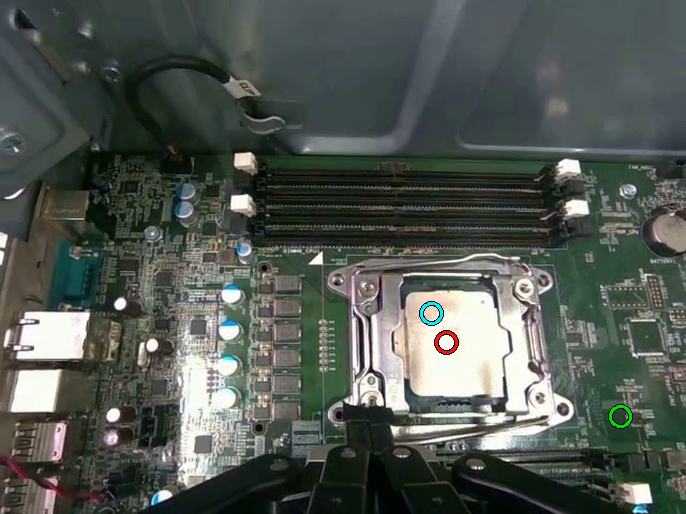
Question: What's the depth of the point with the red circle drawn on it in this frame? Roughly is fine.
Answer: around 18cm

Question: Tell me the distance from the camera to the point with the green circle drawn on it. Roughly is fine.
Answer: around 18cm

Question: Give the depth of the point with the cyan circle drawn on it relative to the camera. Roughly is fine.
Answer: around 18cm

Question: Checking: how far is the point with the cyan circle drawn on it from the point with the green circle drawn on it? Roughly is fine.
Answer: around 9cm

